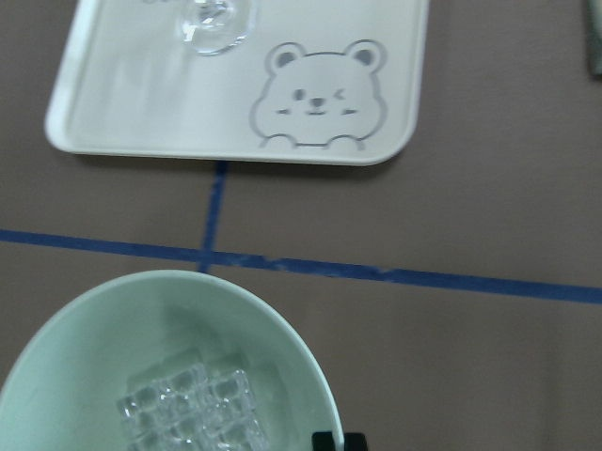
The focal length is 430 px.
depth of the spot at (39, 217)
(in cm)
37.3 centimeters

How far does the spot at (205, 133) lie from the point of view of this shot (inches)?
13.8 inches

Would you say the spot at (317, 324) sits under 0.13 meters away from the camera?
no

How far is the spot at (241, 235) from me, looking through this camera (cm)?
32.8 centimeters

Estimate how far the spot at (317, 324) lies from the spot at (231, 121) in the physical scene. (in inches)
6.8 inches

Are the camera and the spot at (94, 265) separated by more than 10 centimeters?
yes

